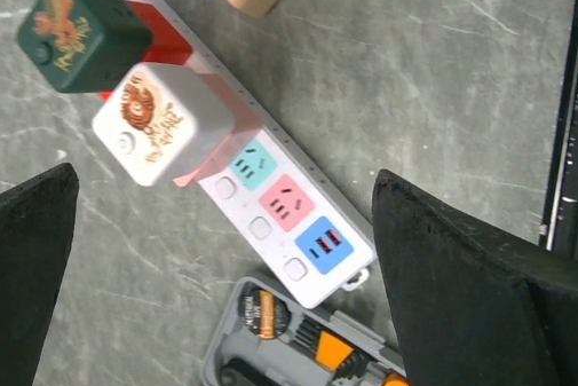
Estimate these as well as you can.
Given that the dark green plug cube at pixel <82, 36> won't move, must the power strip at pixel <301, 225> go left or right to reach it?
=> left
Picture the gripper moving 4 cm forward the way it points: would its fingertips end up short of the power strip?
=> yes
